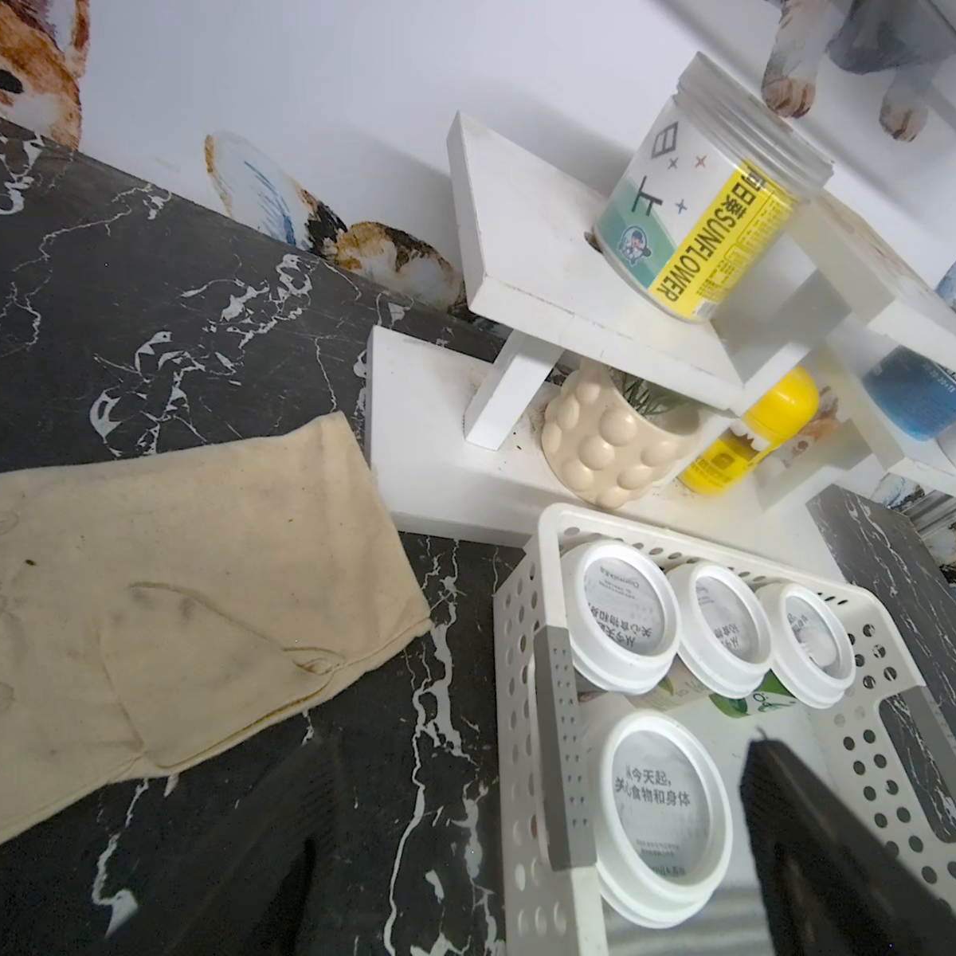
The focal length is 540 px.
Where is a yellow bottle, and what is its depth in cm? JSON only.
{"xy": [783, 409], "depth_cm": 41.6}
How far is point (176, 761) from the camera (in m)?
0.190
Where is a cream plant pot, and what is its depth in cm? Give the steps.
Pixel: (608, 452)
Edges: (545, 411), (671, 468)
Size in pixels = √((671 − 545)² + (468 − 411)²) = 138 px
Physical size ≈ 9.7 cm
Depth = focal length × physical size ÷ size in pixels = 540 × 9.7 ÷ 138 = 38.0 cm
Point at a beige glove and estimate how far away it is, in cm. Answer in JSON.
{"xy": [56, 628], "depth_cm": 19.3}
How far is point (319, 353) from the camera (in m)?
0.354
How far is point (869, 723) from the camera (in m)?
0.387
